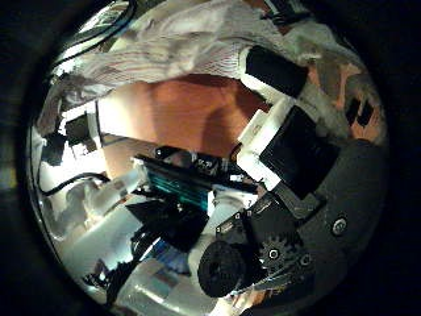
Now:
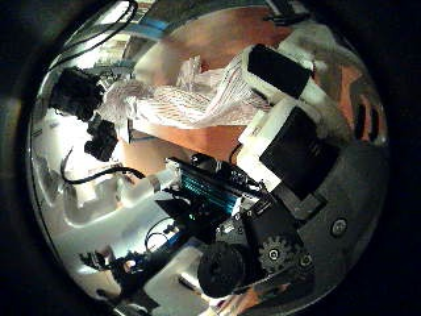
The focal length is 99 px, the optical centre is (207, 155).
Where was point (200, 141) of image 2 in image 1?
[150, 128]
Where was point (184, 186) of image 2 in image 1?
[155, 186]
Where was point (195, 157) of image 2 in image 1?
[160, 150]
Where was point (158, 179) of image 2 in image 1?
[123, 181]
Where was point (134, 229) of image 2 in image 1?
[121, 239]
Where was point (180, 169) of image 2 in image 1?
[146, 166]
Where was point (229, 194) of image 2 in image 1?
[199, 188]
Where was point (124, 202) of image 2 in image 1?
[93, 209]
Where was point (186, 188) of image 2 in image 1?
[156, 188]
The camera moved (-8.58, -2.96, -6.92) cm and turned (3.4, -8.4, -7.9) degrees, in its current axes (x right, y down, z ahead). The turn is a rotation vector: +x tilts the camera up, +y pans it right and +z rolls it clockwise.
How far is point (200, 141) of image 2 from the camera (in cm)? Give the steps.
In image 1: (150, 128)
Lens distortion: too large to triangulate
Estimated depth ≈ 34.1 cm
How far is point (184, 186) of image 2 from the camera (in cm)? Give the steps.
In image 1: (155, 186)
Lens distortion: too large to triangulate
Estimated depth ≈ 55.1 cm
